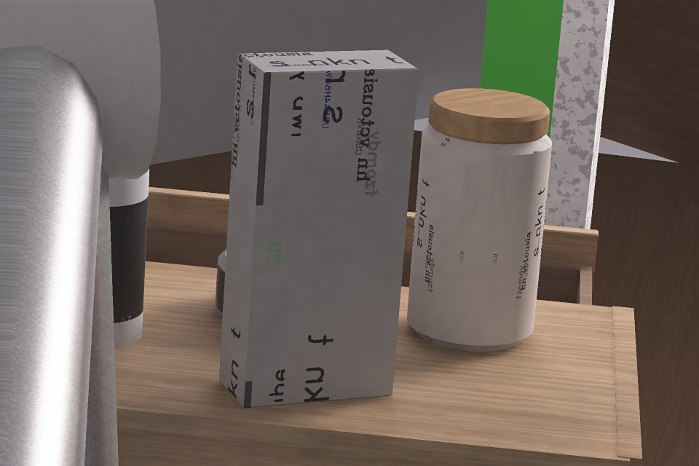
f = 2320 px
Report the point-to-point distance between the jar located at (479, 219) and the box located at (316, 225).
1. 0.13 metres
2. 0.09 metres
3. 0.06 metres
1.
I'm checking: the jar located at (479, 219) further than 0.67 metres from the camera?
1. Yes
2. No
1.
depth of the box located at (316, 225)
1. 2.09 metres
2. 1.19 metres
2.
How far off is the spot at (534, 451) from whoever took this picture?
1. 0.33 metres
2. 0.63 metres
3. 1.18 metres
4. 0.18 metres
3.
